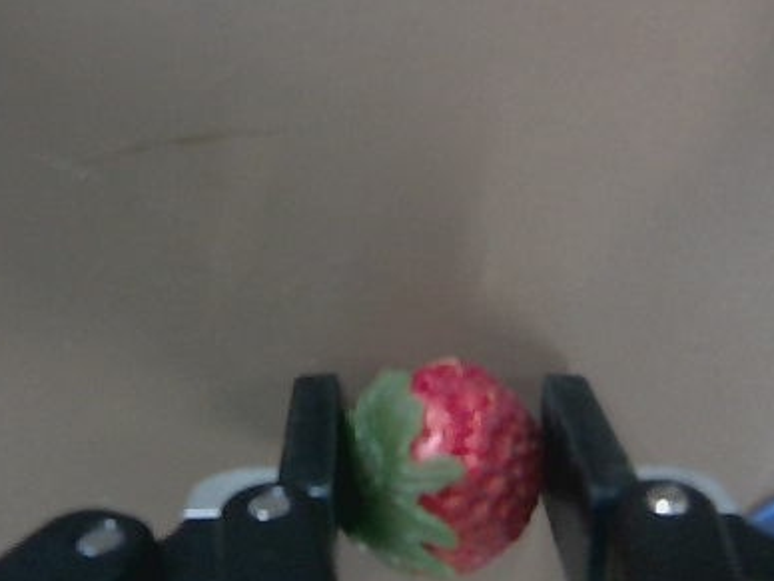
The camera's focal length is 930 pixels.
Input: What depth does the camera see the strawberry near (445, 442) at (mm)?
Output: 136 millimeters
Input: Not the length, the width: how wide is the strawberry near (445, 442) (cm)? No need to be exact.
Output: 3 centimeters
